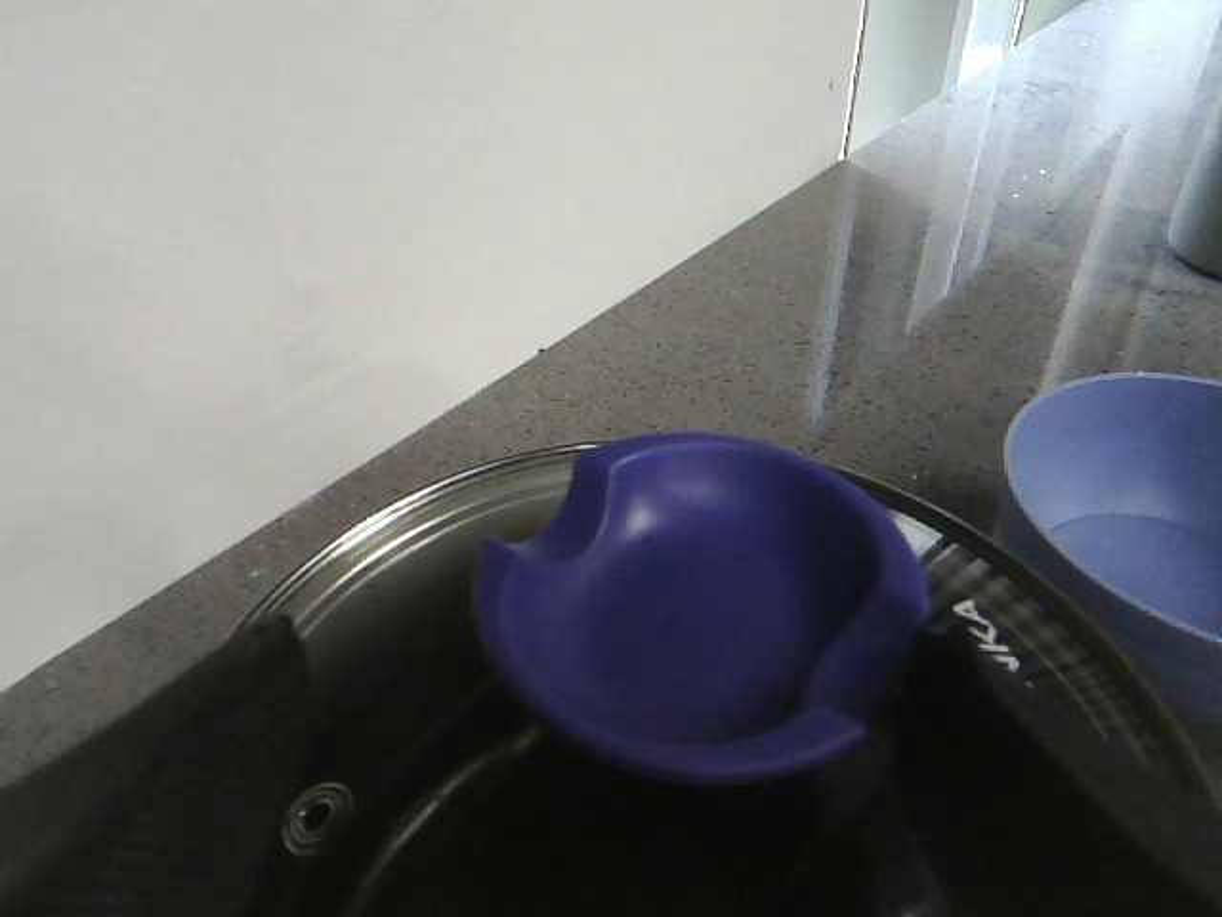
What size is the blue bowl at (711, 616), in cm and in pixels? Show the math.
Physical span ≈ 5.5 cm
Edge pixels: (550, 523), (879, 698)
Span in the image = √((879 − 550)² + (698 − 523)²) = 373 px
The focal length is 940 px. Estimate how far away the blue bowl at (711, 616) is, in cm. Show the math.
Distance = focal length × physical span / span in the image = 940 × 5.5 / 373 = 13.9 cm
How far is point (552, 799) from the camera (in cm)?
19.1
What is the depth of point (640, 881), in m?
0.175
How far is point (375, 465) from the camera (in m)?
0.438
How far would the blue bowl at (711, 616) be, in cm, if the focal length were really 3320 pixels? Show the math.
Distance = focal length × physical span / span in the image = 3320 × 5.5 / 373 = 49.0 cm
